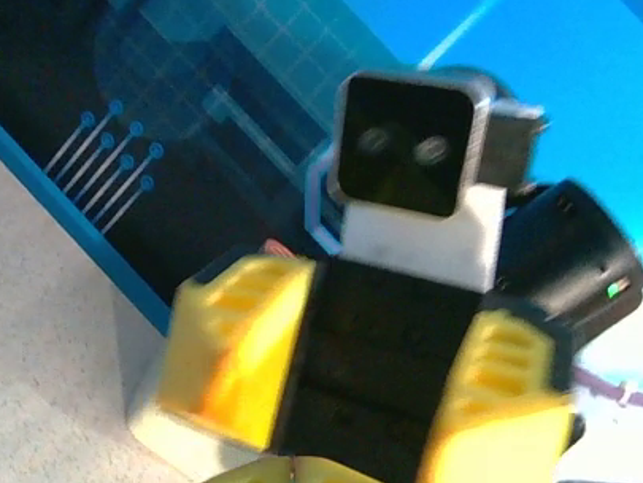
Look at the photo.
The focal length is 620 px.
Comparing the spot at pixel (159, 210) with the spot at pixel (59, 479), the object at greater depth is the spot at pixel (159, 210).
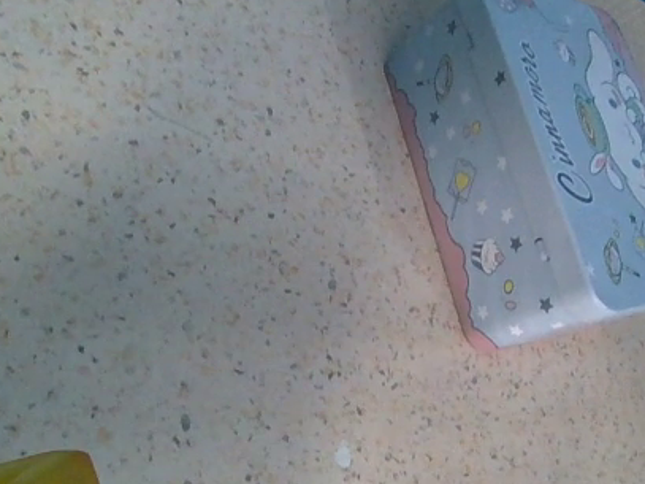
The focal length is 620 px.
Comparing the spot at pixel (83, 145) with the spot at pixel (428, 149), the object at greater depth is the spot at pixel (428, 149).
